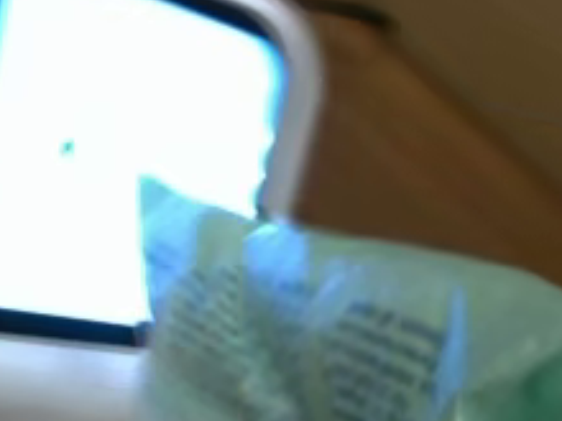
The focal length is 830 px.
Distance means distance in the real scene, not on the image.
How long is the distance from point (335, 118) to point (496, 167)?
8.8cm

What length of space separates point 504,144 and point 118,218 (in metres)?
0.226

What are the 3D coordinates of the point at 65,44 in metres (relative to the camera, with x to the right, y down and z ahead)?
(-0.044, -0.035, 0.181)

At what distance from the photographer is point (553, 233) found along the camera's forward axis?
0.373m

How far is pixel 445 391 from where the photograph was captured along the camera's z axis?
0.082 metres

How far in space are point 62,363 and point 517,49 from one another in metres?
0.219

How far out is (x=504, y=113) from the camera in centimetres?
35.7

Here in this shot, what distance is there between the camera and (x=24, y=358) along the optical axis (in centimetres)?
18.4

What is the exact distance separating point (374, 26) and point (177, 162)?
16.8 cm

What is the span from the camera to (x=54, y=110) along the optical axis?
0.181 m

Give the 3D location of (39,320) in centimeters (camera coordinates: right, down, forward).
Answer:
(-5.0, 2.4, 18.4)

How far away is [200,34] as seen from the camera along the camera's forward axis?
195 millimetres

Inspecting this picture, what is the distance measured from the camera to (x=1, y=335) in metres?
0.181

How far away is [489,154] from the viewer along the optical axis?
0.361 meters

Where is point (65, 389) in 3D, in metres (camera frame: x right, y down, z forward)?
(-0.047, 0.040, 0.189)

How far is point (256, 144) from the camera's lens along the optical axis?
204mm

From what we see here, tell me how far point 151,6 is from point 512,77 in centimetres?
19.4
